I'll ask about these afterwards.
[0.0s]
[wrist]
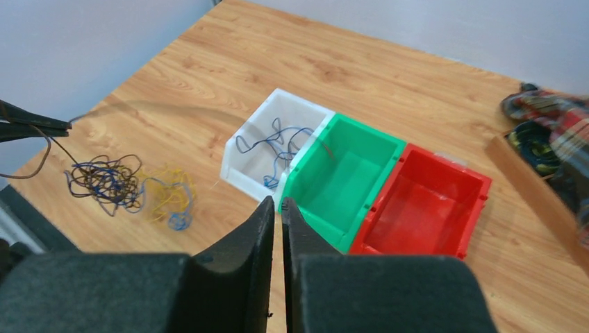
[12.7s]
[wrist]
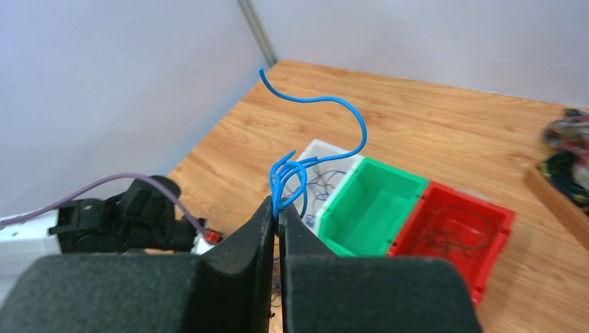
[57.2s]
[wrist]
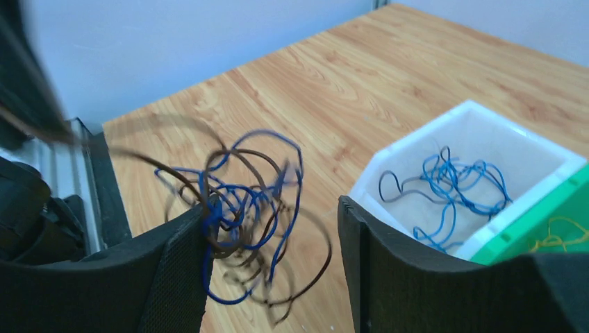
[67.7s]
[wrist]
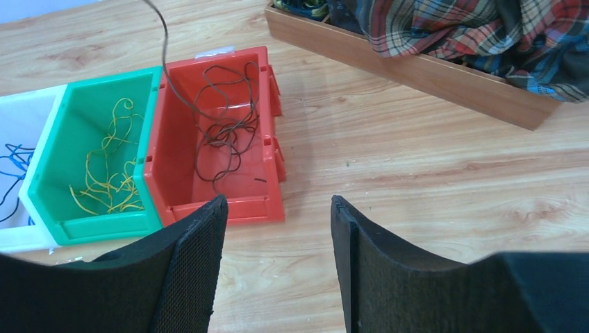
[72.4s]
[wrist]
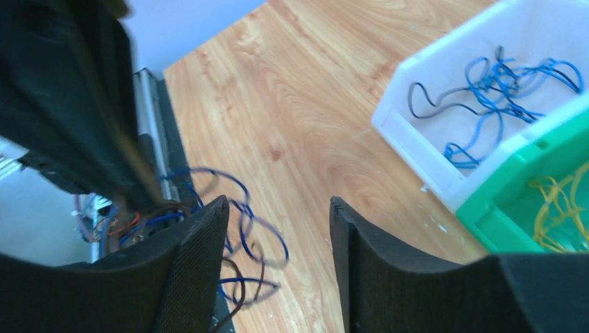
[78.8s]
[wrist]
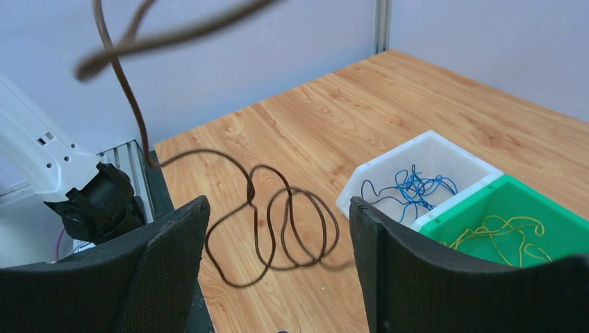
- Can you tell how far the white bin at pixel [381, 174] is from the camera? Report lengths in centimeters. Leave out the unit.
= 43.6
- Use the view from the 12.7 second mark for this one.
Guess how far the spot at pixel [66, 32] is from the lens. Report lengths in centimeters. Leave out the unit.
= 62.5
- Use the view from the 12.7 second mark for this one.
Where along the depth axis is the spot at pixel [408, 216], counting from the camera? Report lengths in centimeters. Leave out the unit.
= 45.2
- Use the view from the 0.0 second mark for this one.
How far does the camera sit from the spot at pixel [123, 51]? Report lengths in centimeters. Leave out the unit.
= 72.4
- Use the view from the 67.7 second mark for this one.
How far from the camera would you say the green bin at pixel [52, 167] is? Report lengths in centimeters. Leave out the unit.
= 30.2
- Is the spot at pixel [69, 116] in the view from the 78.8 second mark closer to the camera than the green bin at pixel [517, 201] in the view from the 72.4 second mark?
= Nope
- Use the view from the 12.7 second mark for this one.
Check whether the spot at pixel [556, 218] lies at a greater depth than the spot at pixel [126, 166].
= Nope
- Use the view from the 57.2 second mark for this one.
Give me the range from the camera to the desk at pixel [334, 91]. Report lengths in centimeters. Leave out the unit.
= 50.9
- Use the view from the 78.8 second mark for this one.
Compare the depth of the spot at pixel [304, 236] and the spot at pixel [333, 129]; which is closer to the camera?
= spot at pixel [304, 236]
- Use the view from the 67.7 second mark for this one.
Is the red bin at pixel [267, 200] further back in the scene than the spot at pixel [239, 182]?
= Nope
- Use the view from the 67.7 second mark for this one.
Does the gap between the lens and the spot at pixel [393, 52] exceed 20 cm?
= Yep
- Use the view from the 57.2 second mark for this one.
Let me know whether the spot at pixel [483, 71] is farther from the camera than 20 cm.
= Yep
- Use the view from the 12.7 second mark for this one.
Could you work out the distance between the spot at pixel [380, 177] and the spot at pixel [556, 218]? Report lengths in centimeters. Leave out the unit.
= 26.6
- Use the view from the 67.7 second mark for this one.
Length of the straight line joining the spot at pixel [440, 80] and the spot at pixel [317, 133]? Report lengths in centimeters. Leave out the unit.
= 14.6
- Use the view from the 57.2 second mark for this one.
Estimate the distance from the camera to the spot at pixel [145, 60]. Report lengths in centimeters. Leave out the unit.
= 54.7
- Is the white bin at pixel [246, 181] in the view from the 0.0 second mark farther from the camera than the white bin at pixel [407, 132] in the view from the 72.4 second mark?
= Yep
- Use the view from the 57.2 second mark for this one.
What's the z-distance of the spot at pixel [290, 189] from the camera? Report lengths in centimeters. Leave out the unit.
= 38.0
